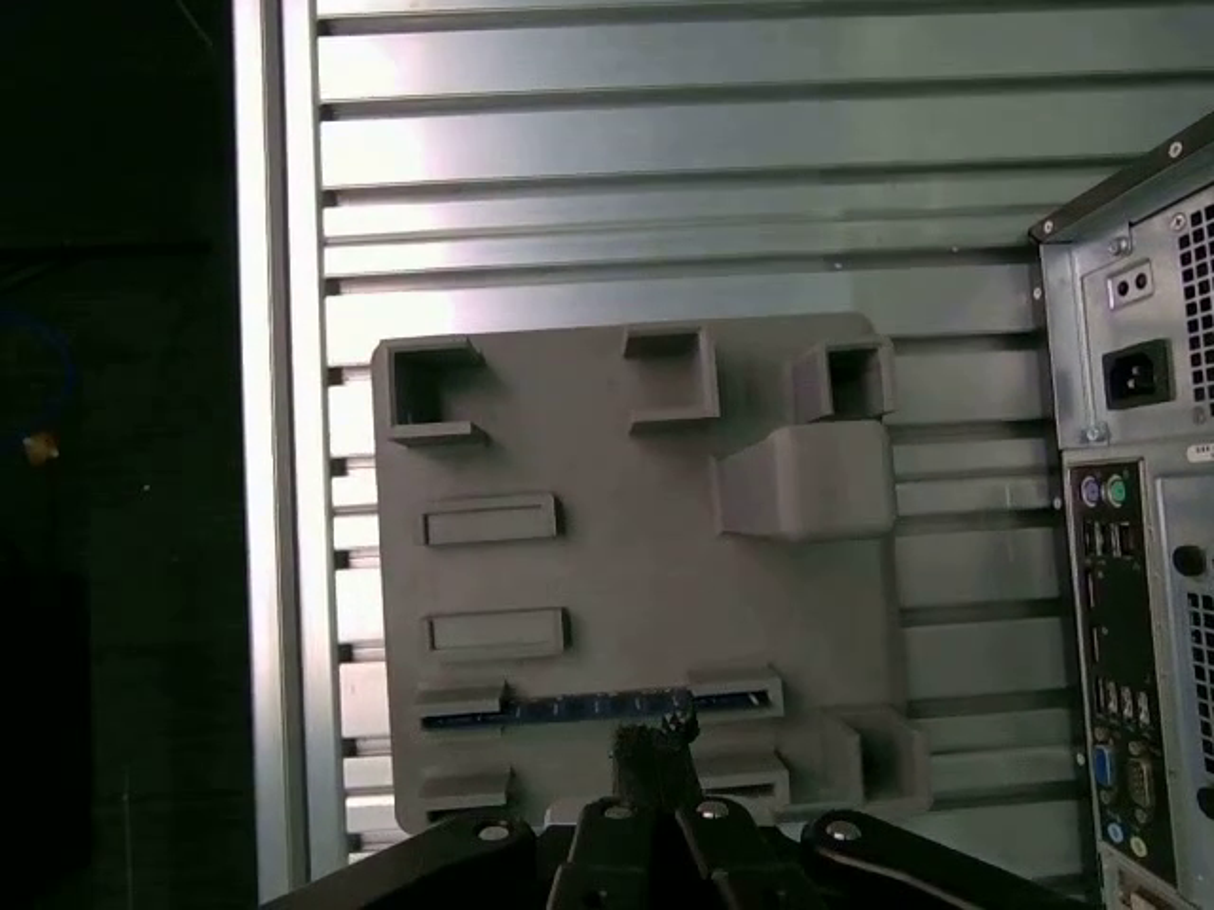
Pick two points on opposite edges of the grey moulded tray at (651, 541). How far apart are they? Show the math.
True size ≈ 21.4 cm
Edges: (385, 590), (890, 563)
Size in pixels = sqrt((890 - 385)^2 + (590 - 563)^2) = 506 px
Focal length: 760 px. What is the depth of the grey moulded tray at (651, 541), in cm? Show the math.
Depth = focal length * true size / size in pixels = 760 * 21.4 / 506 = 32.1 cm
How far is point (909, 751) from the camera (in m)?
0.282
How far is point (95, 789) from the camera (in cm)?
107.7
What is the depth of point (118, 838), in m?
1.074
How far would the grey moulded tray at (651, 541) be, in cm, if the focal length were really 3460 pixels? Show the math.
Depth = focal length * true size / size in pixels = 3460 * 21.4 / 506 = 146.3 cm
